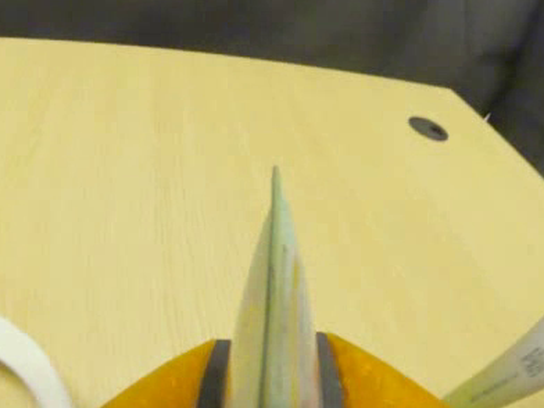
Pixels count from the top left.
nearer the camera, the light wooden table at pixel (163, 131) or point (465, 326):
point (465, 326)
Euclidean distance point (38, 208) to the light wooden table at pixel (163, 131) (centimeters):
15.3
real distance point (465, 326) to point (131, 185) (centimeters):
27.1
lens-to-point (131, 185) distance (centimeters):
31.9
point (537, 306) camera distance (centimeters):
31.2
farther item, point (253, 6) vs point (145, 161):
point (253, 6)
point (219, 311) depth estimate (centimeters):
25.4
